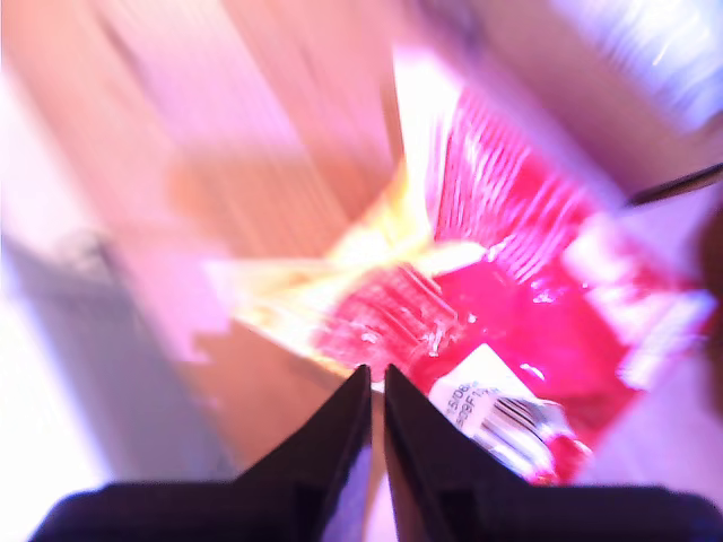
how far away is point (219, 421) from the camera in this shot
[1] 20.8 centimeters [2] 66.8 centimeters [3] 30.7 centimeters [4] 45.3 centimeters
[1]
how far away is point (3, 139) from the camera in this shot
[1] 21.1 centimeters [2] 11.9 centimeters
[1]
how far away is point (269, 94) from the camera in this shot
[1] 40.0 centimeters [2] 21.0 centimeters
[2]
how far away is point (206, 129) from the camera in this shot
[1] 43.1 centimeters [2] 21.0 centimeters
[2]
